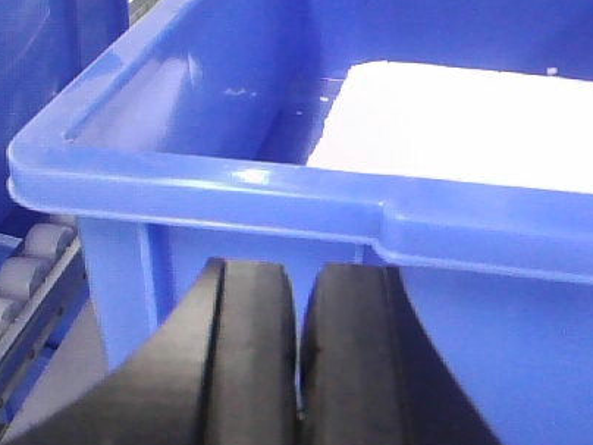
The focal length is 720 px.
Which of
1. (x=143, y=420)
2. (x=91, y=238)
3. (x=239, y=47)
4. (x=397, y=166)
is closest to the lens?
(x=143, y=420)

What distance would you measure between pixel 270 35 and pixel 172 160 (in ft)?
1.16

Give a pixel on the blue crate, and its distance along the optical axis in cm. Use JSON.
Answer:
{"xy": [414, 215], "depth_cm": 18.7}

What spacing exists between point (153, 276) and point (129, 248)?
12mm

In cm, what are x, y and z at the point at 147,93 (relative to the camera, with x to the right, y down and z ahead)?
(-6.0, -5.2, 28.6)

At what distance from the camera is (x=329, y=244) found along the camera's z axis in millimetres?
208

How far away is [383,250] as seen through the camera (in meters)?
0.19

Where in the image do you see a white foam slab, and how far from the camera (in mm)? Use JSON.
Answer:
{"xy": [532, 127], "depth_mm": 438}

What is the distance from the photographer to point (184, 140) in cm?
34.3

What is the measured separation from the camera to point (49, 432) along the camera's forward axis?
74mm

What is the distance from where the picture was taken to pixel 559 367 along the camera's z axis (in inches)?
9.23

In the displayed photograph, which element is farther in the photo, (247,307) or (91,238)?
(91,238)

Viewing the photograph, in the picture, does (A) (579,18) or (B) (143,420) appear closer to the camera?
(B) (143,420)

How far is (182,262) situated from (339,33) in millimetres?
459

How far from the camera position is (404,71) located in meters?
0.51

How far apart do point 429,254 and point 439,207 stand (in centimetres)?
1.3

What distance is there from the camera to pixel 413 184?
7.83 inches

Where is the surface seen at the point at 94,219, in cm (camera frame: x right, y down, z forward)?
(-6.3, -0.1, 22.6)

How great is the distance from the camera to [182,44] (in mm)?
329
